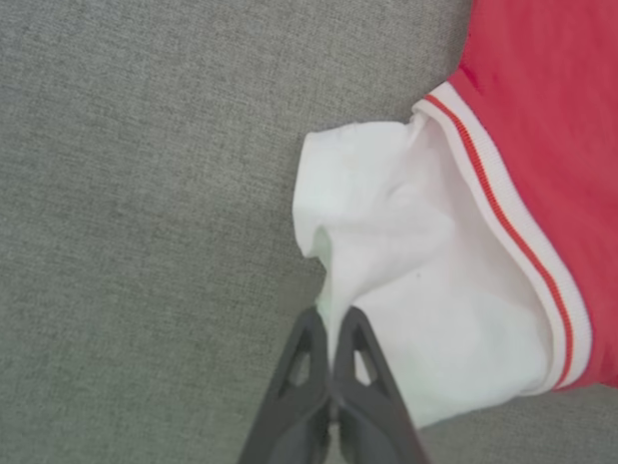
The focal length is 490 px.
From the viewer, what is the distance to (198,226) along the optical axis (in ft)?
0.519

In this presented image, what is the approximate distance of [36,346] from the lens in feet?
0.475

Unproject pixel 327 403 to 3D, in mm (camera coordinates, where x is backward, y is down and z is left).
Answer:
(-76, 26, -3)

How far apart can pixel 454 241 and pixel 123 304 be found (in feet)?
0.336

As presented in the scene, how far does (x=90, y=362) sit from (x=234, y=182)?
0.227 feet

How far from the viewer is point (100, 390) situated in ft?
0.489

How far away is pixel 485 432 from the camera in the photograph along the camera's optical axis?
181 mm

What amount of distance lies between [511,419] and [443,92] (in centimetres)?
12.5

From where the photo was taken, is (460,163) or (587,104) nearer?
(460,163)

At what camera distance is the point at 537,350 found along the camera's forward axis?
0.138 meters

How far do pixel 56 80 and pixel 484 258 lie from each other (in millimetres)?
139

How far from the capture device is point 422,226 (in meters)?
0.153

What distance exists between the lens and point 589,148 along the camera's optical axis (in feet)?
0.643

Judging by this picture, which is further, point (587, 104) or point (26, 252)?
point (587, 104)

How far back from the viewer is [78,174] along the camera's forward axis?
0.491ft

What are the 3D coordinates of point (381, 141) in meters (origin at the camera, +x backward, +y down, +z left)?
(-0.164, -0.030, -0.024)

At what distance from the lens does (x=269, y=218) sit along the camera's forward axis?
165 millimetres

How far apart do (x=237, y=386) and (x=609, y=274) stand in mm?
142

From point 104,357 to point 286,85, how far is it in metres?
0.105

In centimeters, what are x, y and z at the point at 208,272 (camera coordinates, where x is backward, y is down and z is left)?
(-15.8, 1.3, 3.1)
